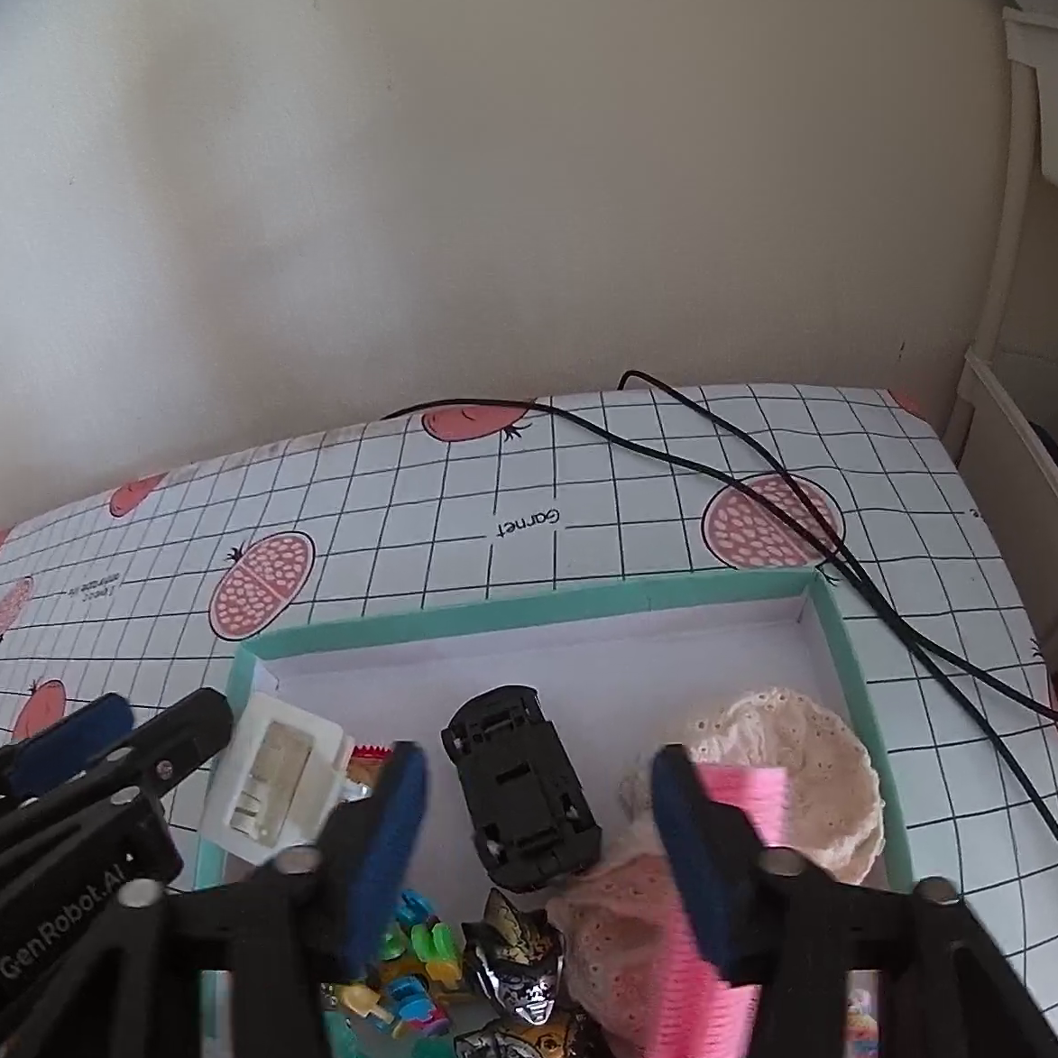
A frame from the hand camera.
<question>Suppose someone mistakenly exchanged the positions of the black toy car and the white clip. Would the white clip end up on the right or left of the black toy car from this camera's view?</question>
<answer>right</answer>
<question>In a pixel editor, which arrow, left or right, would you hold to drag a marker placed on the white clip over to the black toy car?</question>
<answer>right</answer>
